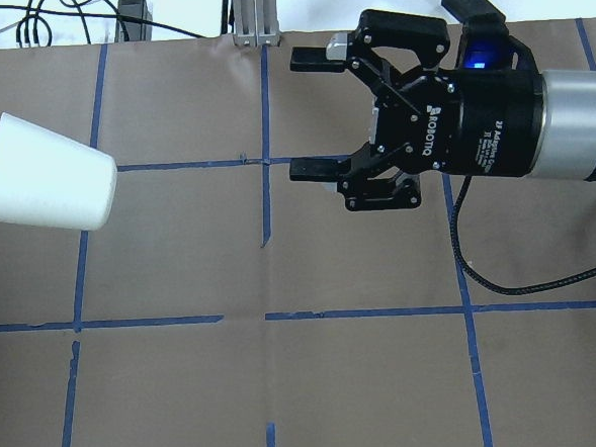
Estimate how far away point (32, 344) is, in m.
0.889
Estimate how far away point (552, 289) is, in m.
0.863
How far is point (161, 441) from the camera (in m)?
0.828
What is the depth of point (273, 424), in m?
0.827
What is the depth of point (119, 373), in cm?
86.6
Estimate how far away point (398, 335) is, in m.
0.865
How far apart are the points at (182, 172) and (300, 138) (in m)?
0.172
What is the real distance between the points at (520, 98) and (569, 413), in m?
0.462
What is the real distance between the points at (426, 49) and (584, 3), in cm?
90.6
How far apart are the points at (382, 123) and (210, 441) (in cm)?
44.6
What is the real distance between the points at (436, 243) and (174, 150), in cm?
38.6
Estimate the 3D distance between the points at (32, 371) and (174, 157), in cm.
35.7
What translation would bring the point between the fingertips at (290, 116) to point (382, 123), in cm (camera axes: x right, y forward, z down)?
6.5, -1.6, 1.0
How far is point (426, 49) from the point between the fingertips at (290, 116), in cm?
10.9
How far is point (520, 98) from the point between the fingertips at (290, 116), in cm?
15.9
